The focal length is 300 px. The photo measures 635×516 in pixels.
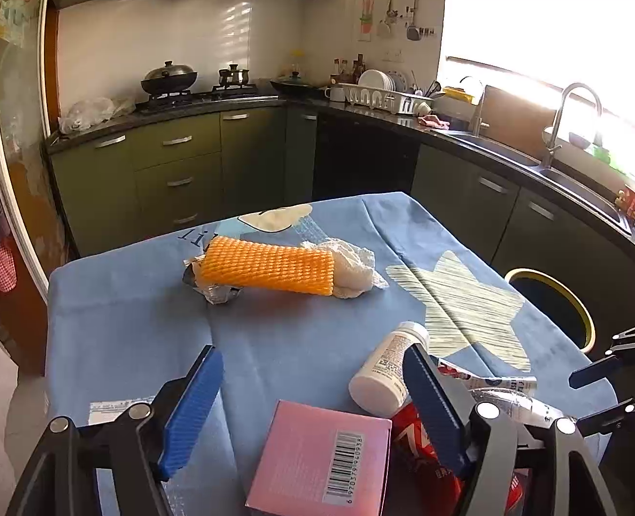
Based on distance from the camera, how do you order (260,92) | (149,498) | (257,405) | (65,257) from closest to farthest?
(149,498) < (257,405) < (65,257) < (260,92)

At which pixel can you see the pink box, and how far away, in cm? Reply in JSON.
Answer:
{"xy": [327, 466], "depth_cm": 14.5}

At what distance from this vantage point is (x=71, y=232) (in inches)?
43.60

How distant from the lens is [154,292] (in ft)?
1.04

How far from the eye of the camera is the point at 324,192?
154.5 cm

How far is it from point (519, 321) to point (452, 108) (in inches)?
53.49

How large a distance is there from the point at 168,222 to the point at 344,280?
1.39 meters

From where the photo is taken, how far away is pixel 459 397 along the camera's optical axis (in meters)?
0.08

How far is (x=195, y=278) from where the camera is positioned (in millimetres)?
316

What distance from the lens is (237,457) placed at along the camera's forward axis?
188mm

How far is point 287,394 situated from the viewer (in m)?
0.24

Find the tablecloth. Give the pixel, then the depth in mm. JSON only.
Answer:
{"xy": [127, 306], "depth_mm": 295}

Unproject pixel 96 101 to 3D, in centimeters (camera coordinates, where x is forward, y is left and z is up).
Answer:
(112.6, 117.2, 87.3)

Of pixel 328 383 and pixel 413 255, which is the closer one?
pixel 328 383

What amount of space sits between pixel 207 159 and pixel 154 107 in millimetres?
442

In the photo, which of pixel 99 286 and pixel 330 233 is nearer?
pixel 99 286

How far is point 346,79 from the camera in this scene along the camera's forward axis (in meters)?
1.61

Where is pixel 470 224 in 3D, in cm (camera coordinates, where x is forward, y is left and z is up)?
(94.2, -52.9, 12.1)

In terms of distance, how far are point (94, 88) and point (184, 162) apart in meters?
0.83
